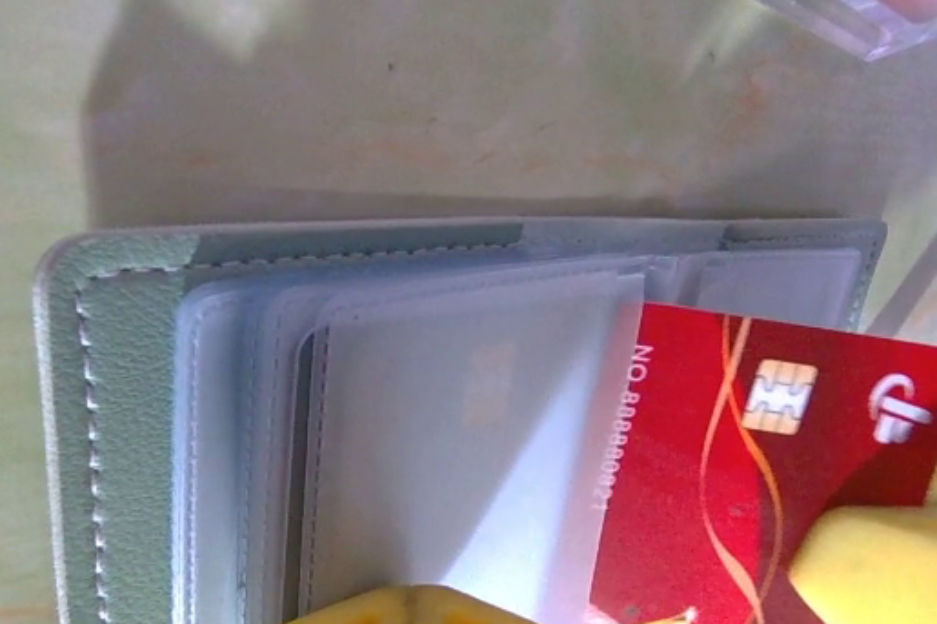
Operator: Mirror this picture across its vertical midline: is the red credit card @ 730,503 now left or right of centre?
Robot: left
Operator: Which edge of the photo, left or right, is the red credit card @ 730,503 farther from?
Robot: left
